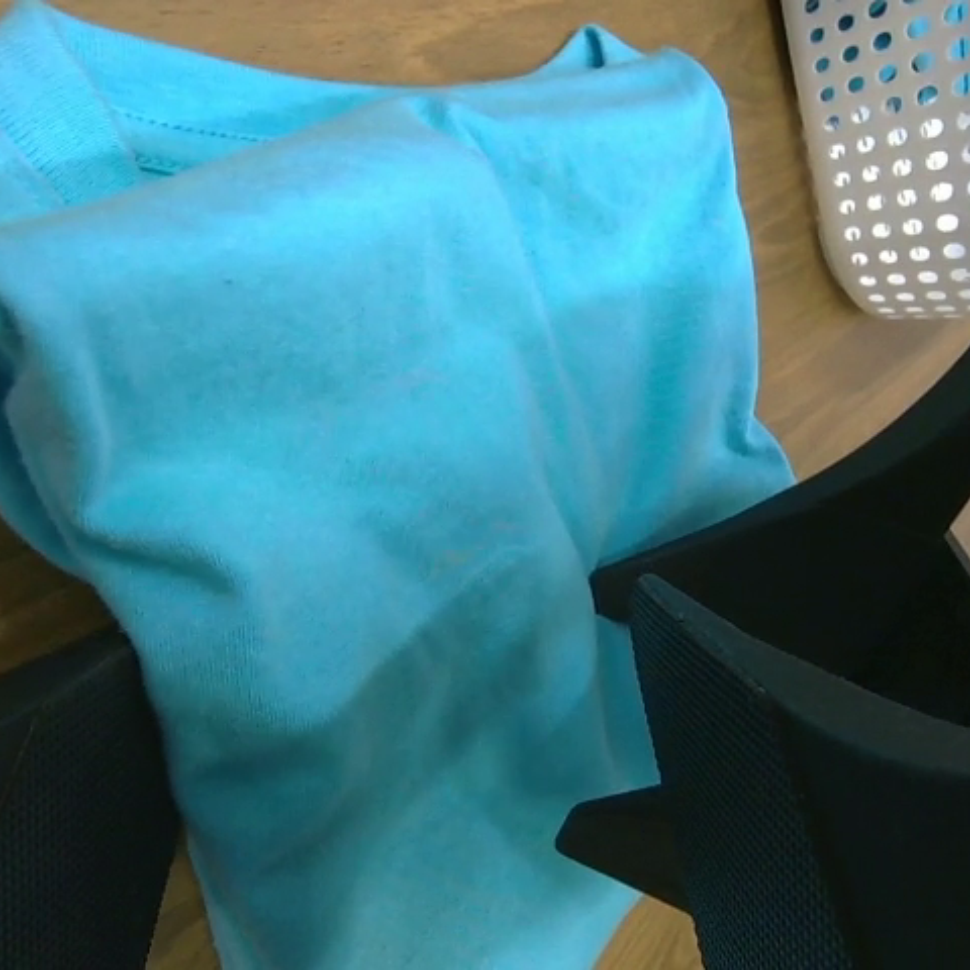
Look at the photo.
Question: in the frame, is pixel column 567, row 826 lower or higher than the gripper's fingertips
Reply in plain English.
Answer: In the frame, pixel column 567, row 826 appears lower than the gripper's fingertips.

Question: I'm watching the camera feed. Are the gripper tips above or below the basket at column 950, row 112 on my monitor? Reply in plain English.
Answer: In the image, the gripper tips are below the basket at column 950, row 112.

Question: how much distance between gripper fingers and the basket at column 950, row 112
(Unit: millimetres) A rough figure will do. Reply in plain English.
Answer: roughly 270 mm

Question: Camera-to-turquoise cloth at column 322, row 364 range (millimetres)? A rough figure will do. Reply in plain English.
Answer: Looks like 135 mm.

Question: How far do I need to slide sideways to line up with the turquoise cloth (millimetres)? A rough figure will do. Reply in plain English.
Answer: It comes to 16 mm left.

